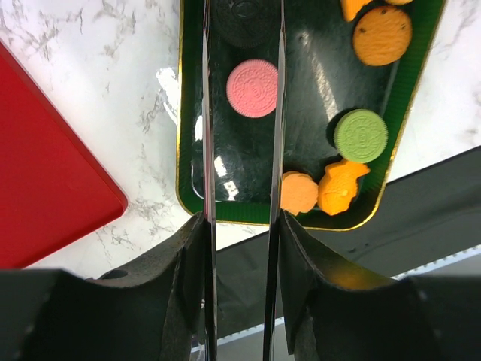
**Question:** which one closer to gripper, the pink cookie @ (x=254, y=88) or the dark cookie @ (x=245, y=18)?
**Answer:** The pink cookie

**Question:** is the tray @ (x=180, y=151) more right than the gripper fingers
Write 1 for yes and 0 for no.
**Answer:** 0

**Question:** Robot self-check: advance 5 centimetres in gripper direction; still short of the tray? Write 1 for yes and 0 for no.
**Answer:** 1

